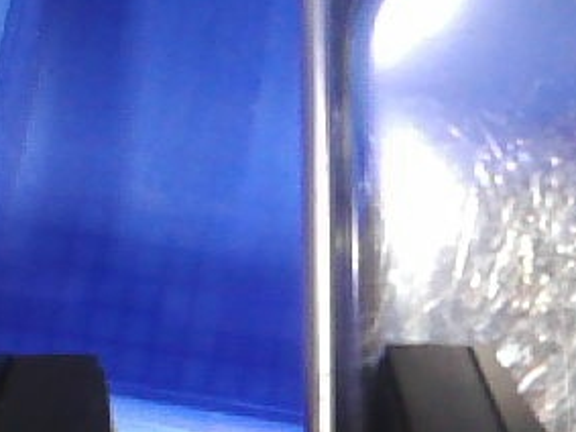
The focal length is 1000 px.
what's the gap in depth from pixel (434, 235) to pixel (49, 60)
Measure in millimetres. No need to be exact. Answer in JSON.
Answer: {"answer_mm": 524}
